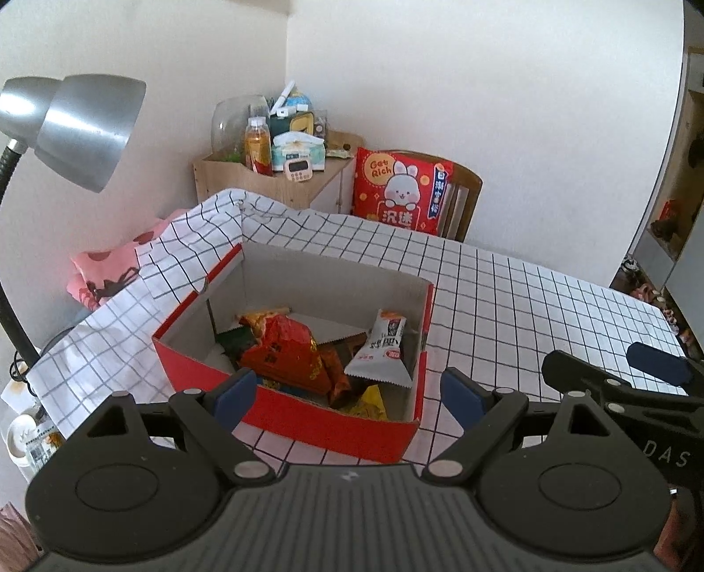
Question: From where this photo was taken, how far away is the spot at pixel 590,488 in millimetres?
Answer: 42 mm.

Question: The thin black grid at pixel 528,298 is how far from the camera in millimetres?
Answer: 583 mm.

Question: The spot at pixel 205,24 — depth in millimetres?
Answer: 605 mm.

Question: Which is further into the scene, the small yellow wrapper at pixel 372,403 or the spot at pixel 548,235?
Answer: The spot at pixel 548,235.

Question: The small yellow wrapper at pixel 372,403 from the thin black grid at pixel 528,298, distance in millimetres?
Answer: 415 mm.

Question: Quick check: how far is the spot at pixel 281,185 from the spot at pixel 205,24 in millimetres?
Answer: 525 mm.

